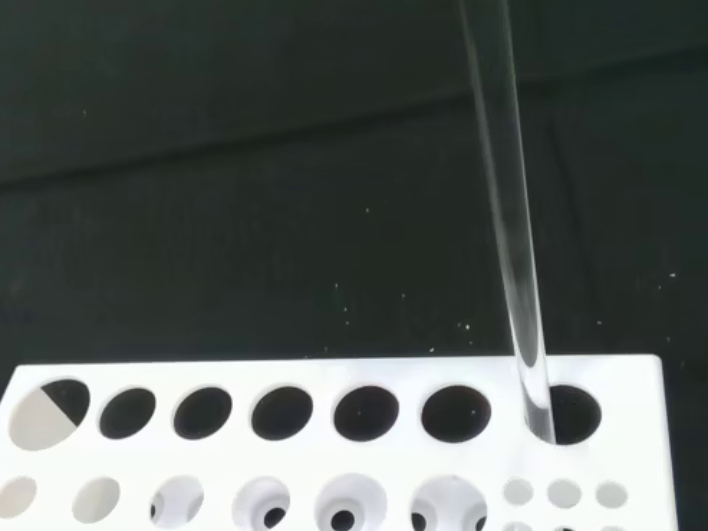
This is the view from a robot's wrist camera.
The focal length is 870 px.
- Work out how far pixel (595, 376) is from the camera's viewpoint. Measure in millimeters. Leave out the unit.
= 271
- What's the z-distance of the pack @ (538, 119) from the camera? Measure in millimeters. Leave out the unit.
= No pack in this image
- Point to the rack, then give the depth in millimeters.
= (313, 475), 270 mm
- How far into the scene is pixel (239, 501), counting from the camera? Measure in millimeters. Leave out the unit.
= 274
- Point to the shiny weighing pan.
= Shiny weighing pan not found
